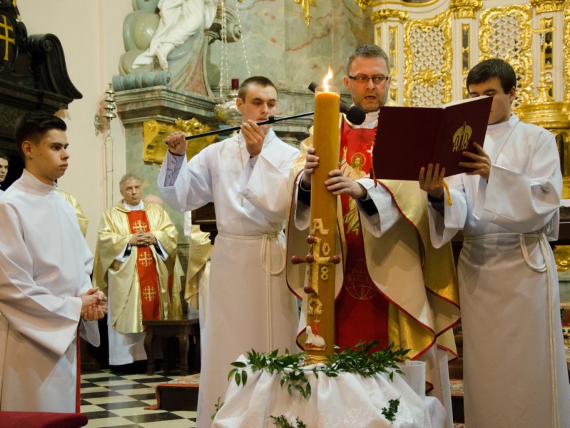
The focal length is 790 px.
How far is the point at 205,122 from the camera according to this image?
396 inches

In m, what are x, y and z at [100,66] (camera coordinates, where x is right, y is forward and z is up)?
(-2.16, 9.23, 1.72)

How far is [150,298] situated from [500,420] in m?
5.93

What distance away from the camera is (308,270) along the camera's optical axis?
2266mm

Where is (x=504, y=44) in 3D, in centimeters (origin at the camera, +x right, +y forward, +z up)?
(240, 869, 186)

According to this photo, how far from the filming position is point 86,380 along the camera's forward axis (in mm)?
7651

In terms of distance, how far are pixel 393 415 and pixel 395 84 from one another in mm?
7466

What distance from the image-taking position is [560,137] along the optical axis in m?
7.94

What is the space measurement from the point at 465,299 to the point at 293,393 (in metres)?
1.32

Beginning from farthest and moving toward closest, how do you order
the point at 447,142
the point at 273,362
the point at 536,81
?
the point at 536,81
the point at 447,142
the point at 273,362

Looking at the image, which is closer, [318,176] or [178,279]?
[318,176]

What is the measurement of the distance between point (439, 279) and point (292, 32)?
8002mm

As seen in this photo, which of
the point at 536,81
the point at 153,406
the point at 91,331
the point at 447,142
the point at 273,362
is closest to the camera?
the point at 273,362

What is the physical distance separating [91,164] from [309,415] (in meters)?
7.48

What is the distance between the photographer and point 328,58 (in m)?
10.6

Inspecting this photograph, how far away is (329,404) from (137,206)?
7034 mm

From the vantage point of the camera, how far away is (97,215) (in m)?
9.12

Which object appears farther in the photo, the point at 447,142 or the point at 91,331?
the point at 91,331

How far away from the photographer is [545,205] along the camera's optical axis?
2.97 meters

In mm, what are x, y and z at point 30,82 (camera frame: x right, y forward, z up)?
(-2589, 8027, 1333)

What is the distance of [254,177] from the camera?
3.52 meters

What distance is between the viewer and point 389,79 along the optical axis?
10.6 ft

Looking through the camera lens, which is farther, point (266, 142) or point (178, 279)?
point (178, 279)
